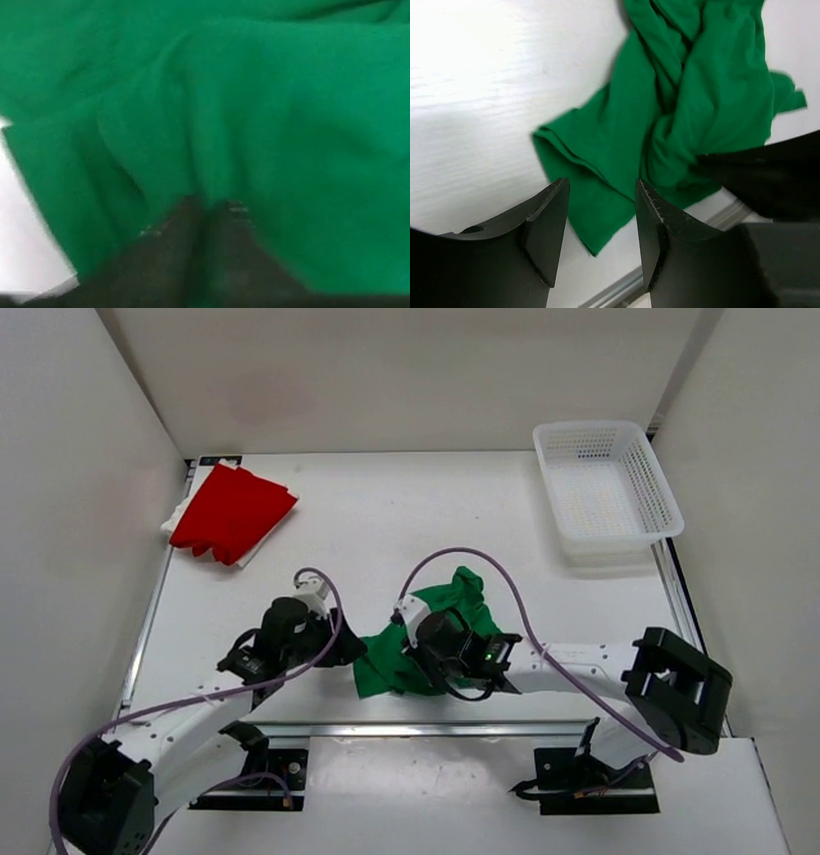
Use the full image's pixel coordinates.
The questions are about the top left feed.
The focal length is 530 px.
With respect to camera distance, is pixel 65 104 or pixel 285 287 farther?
pixel 65 104

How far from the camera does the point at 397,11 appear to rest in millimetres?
152

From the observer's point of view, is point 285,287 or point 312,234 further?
point 312,234

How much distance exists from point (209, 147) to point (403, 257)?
0.06 meters

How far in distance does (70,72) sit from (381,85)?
3.65 inches

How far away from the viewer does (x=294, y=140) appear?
0.459 feet

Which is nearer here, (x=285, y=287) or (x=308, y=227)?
(x=285, y=287)

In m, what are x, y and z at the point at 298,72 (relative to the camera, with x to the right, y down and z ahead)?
(0.025, -0.021, 0.137)

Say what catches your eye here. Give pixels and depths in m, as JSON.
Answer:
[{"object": "green t-shirt", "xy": [335, 81], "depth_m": 0.135}]

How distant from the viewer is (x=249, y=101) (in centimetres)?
14.2

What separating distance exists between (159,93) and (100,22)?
3.2cm

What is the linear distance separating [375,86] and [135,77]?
69 millimetres

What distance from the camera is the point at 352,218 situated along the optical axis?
0.456 feet

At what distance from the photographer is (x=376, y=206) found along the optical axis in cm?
13.7

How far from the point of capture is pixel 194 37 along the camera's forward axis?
0.483 feet

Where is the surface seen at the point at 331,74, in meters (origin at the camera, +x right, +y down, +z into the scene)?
(0.033, -0.021, 0.135)

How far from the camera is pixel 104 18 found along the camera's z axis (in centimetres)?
16.2

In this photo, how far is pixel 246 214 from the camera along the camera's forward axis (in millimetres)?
143
